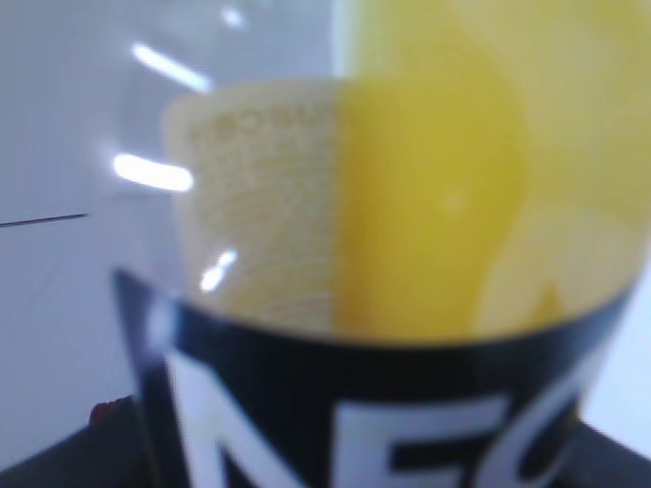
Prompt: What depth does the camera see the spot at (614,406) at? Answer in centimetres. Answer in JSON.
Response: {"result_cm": 23.3}

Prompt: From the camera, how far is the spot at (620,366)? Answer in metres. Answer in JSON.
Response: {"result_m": 0.226}

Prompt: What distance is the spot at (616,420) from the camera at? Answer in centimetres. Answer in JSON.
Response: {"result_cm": 23.3}

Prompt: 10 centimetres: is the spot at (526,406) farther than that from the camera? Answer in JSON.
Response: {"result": false}

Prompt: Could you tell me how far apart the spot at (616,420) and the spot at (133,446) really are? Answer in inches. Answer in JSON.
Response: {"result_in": 9.3}

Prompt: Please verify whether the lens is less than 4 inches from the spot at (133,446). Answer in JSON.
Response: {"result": true}

